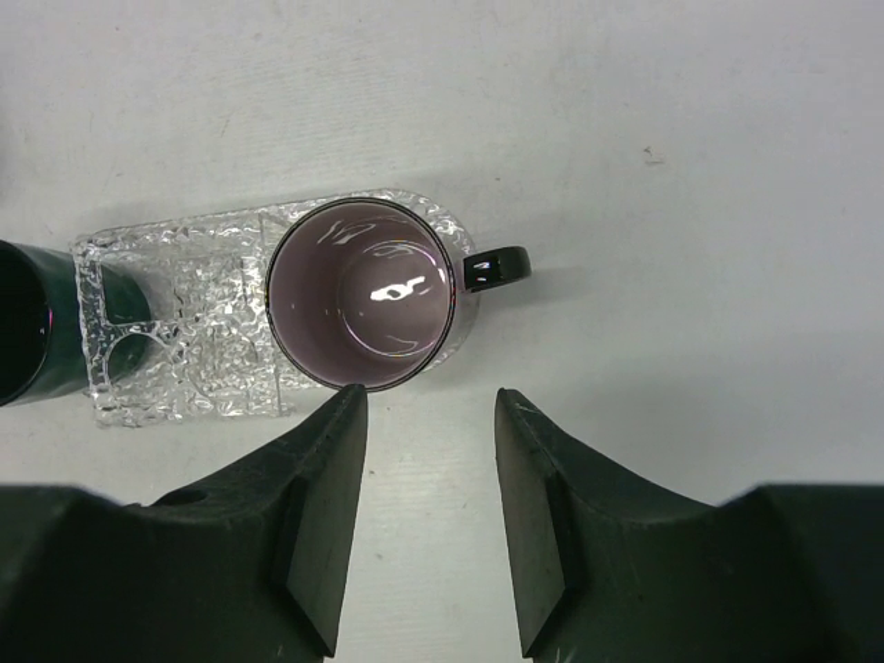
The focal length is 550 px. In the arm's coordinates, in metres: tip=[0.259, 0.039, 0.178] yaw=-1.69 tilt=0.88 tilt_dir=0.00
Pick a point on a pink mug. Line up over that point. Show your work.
Pink mug: pixel (362, 333)
Spot straight below the gripper: (473, 361)
Error right in the image ≈ -0.063 m
Error up in the image ≈ 0.017 m
Image right, in the arm's axes = (cos(yaw), sin(yaw)) = (cos(-1.69), sin(-1.69)) = (-0.119, -0.993)
Image up, in the arm's axes = (-sin(yaw), cos(yaw)) = (0.993, -0.119)
Move = error right × image right + error up × image up = -0.063 × (-0.119, -0.993) + 0.017 × (0.993, -0.119) = (0.024, 0.061) m
Target = tip + move = (0.259, 0.039) + (0.024, 0.061) = (0.283, 0.100) m
Length of the move = √(0.024² + 0.061²) = 0.066 m
Lined up before moving (within 0.02 m)? 0.066 ≥ 0.02, so no
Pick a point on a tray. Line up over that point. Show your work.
Tray: pixel (195, 318)
Spot straight below the gripper: (473, 361)
Error right in the image ≈ -0.177 m
Error up in the image ≈ 0.026 m
Image right, in the arm's axes = (cos(yaw), sin(yaw)) = (cos(-1.69), sin(-1.69)) = (-0.119, -0.993)
Image up, in the arm's axes = (-sin(yaw), cos(yaw)) = (0.993, -0.119)
Move = error right × image right + error up × image up = -0.177 × (-0.119, -0.993) + 0.026 × (0.993, -0.119) = (0.047, 0.173) m
Target = tip + move = (0.259, 0.039) + (0.047, 0.173) = (0.306, 0.212) m
Length of the move = √(0.047² + 0.173²) = 0.179 m
Lined up before moving (within 0.02 m)? 0.179 ≥ 0.02, so no
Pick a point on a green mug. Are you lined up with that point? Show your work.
Green mug: pixel (35, 325)
Spot straight below the gripper: (473, 361)
Error right in the image ≈ -0.213 m
Error up in the image ≈ 0.021 m
Image right, in the arm's axes = (cos(yaw), sin(yaw)) = (cos(-1.69), sin(-1.69)) = (-0.119, -0.993)
Image up, in the arm's axes = (-sin(yaw), cos(yaw)) = (0.993, -0.119)
Move = error right × image right + error up × image up = -0.213 × (-0.119, -0.993) + 0.021 × (0.993, -0.119) = (0.046, 0.209) m
Target = tip + move = (0.259, 0.039) + (0.046, 0.209) = (0.305, 0.248) m
Length of the move = √(0.046² + 0.209²) = 0.214 m
Lined up (within 0.02 m)? 0.214 ≥ 0.02, so no
